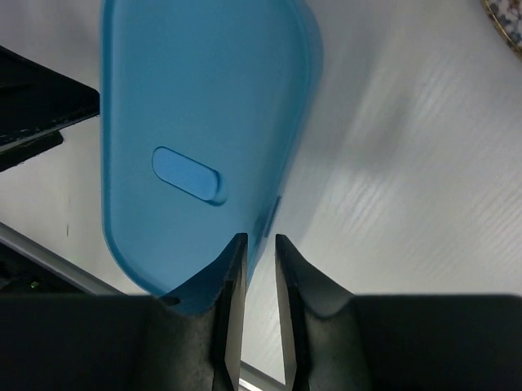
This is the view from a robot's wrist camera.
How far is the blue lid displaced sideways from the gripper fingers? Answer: 2.2 cm left.
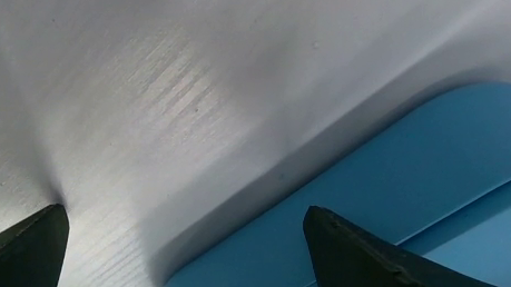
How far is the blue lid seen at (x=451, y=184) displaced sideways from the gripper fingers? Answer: 7.9 cm right.
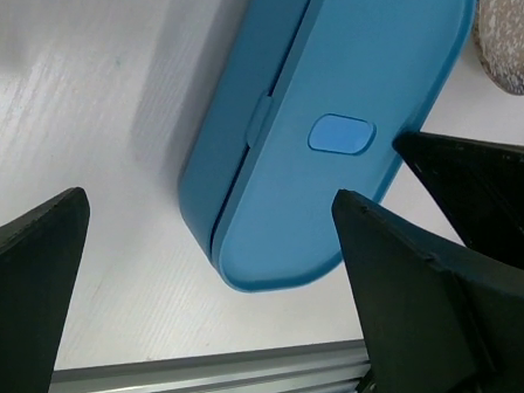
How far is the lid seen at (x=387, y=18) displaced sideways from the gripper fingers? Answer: 7.5 cm right.
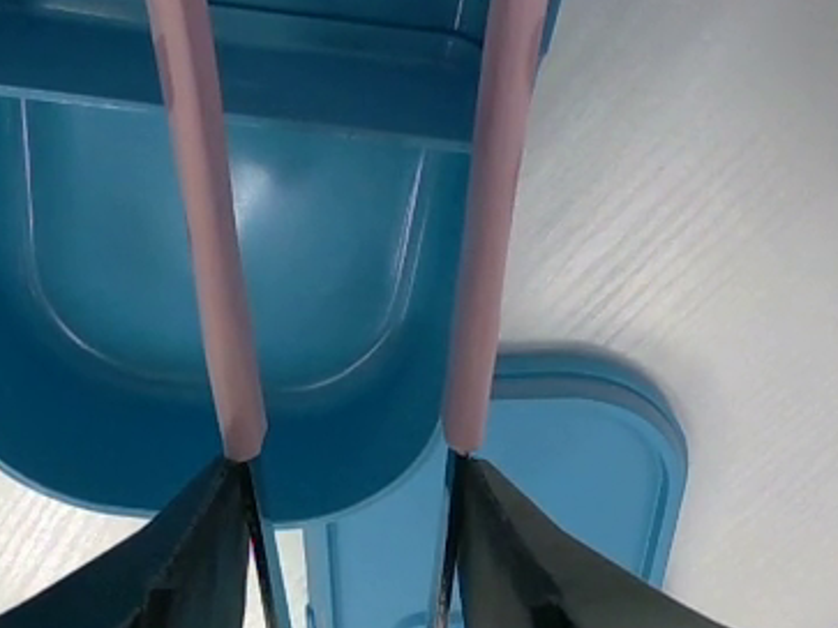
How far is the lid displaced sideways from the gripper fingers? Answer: 5.6 cm right.
